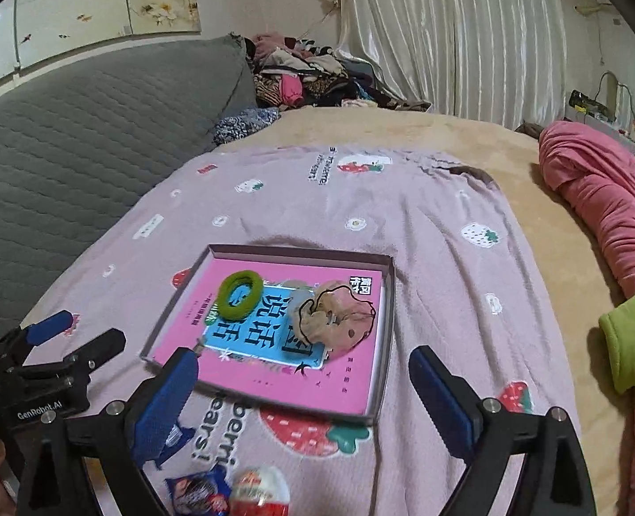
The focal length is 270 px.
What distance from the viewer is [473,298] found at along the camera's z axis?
329mm

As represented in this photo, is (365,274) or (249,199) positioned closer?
(365,274)

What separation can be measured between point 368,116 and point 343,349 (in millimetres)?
1177

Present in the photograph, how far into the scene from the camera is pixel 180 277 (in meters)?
0.431

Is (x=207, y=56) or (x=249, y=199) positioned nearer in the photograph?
(x=249, y=199)

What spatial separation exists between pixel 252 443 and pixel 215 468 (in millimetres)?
50

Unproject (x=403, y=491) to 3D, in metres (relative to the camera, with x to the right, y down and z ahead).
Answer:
(0.082, 0.210, 0.169)

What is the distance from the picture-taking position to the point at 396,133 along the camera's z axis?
3.017ft

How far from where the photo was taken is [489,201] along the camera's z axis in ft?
1.632

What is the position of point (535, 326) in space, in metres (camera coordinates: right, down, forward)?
(0.304, 0.088, 0.278)

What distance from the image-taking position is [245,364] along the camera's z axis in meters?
0.301

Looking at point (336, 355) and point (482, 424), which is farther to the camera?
point (336, 355)

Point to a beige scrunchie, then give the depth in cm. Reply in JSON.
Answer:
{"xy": [336, 316], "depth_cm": 29.0}

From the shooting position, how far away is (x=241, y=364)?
30.2cm

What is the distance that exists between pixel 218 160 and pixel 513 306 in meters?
0.878

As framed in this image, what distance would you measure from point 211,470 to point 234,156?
85.3 cm

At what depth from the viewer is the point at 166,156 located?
0.865 m

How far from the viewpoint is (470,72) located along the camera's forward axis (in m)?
1.677
